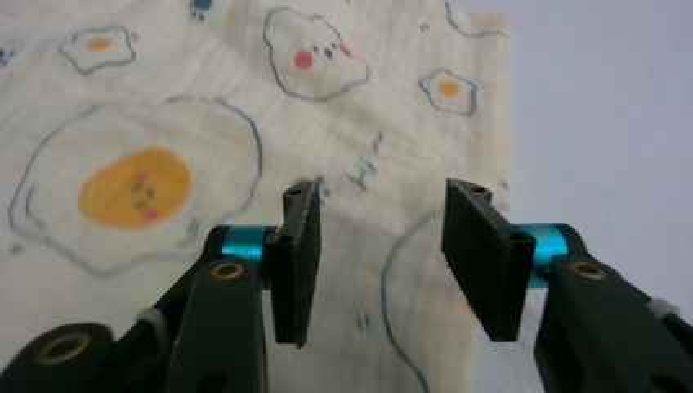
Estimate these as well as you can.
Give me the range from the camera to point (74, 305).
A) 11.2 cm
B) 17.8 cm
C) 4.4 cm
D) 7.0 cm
A) 11.2 cm
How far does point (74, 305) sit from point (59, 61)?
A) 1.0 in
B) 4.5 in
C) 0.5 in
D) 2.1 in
B) 4.5 in
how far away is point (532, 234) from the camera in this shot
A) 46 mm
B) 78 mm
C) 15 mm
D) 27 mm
B) 78 mm
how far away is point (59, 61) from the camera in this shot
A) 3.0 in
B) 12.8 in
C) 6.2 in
C) 6.2 in
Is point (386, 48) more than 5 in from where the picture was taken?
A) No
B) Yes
B) Yes
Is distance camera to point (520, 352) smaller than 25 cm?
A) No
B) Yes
B) Yes
